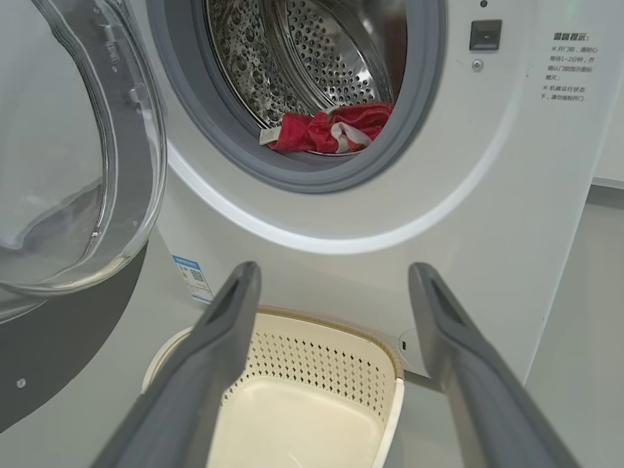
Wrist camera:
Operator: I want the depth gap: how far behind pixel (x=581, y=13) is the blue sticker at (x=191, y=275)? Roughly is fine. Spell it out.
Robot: Seventeen inches
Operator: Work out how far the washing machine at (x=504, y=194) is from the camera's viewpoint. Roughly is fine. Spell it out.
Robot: Twelve inches
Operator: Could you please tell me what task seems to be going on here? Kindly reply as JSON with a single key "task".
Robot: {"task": "moving laundry between a washing machine and a basket"}
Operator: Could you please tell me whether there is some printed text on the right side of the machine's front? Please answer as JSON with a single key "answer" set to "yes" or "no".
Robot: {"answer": "yes"}
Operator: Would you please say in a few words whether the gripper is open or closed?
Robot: The gripper is open.
